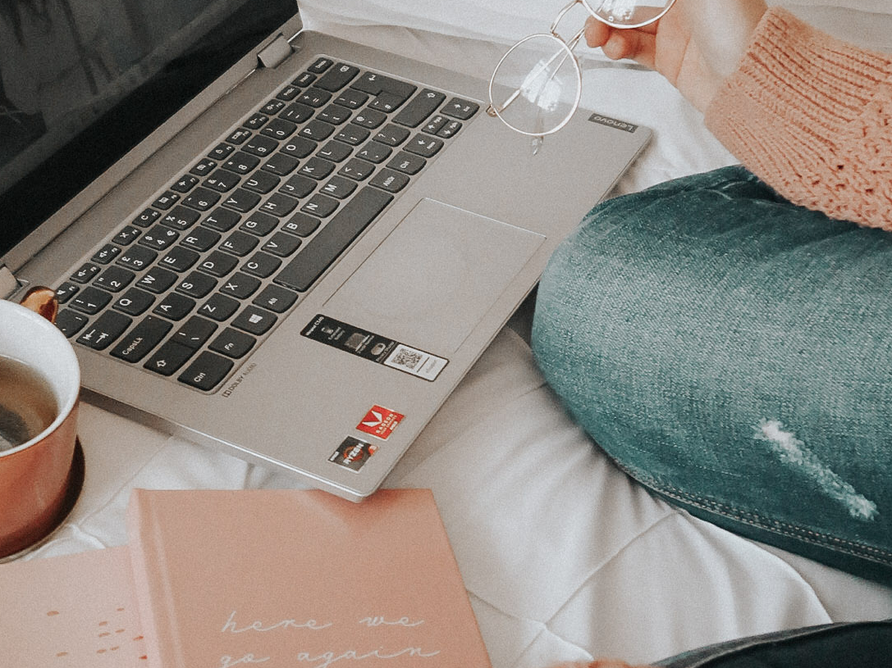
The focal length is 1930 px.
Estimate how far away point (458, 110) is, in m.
1.106
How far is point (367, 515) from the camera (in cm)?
85.9
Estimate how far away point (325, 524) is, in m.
0.849
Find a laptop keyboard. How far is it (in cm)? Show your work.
Location: (258, 220)
Edge pixels: (80, 347), (443, 91)
Size in pixels = sqrt((443 - 80)^2 + (347 - 91)^2) = 444 px
Real size: about 23.0 cm
Distance = focal length * real size / size in pixels = 1930 * 23.0 / 444 = 100.0 cm
